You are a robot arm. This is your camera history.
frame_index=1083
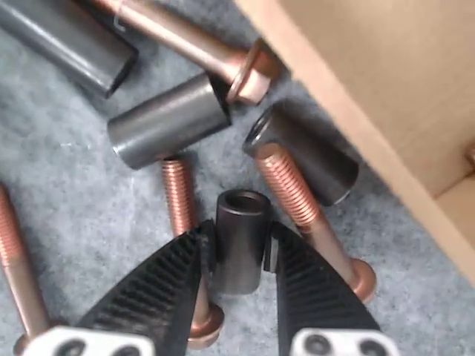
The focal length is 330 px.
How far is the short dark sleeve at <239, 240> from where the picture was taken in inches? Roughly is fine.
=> 4 in
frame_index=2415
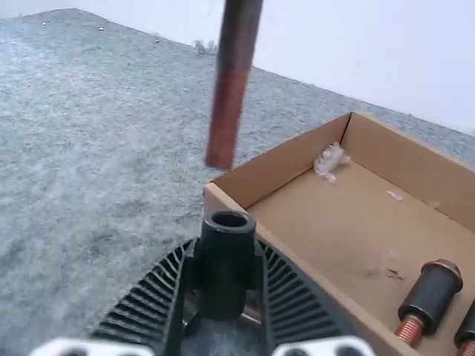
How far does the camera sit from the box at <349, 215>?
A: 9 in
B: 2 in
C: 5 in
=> A
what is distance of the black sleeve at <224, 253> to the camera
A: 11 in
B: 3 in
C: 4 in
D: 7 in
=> C
